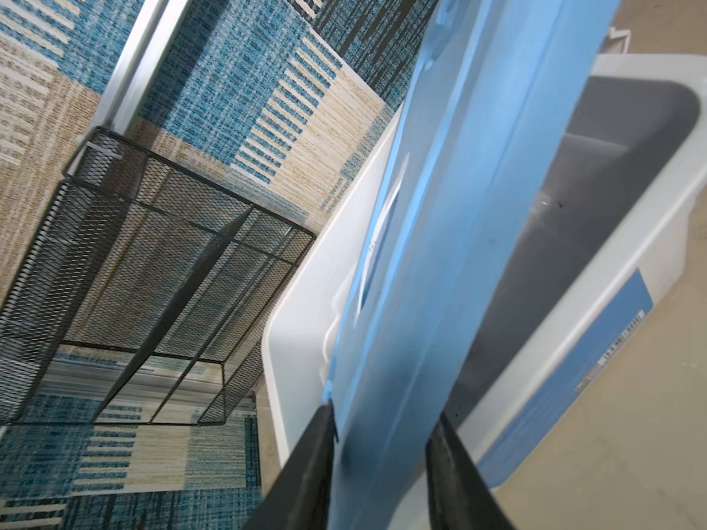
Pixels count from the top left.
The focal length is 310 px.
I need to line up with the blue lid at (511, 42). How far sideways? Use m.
Roughly 0.028 metres to the right.
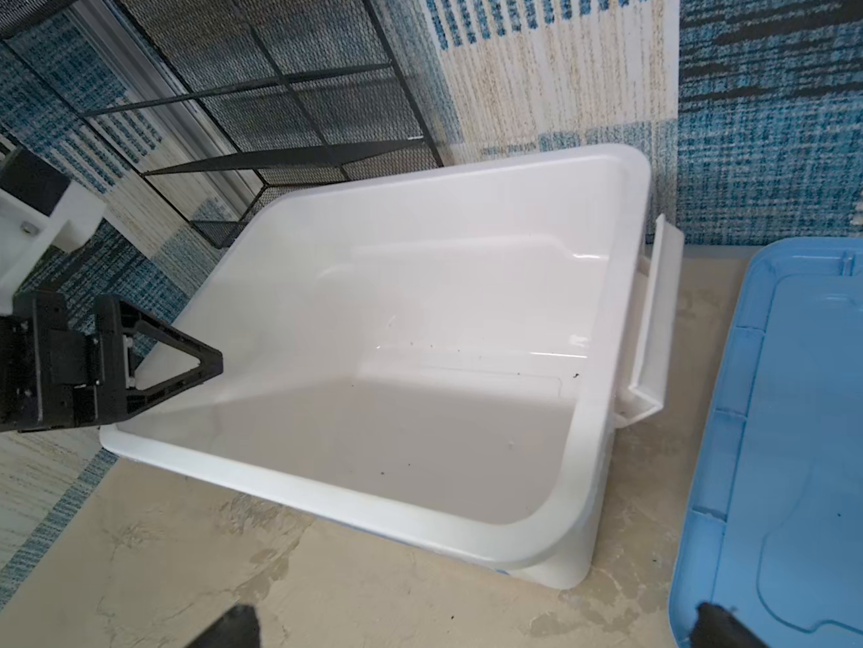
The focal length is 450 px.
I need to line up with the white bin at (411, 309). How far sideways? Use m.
Roughly 0.059 metres to the left.
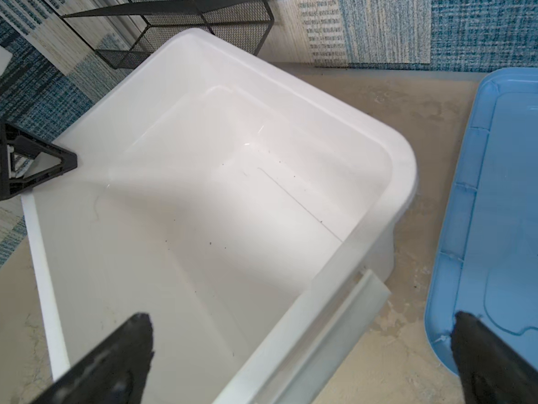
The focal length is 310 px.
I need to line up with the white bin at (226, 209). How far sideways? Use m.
Roughly 0.095 metres to the left.
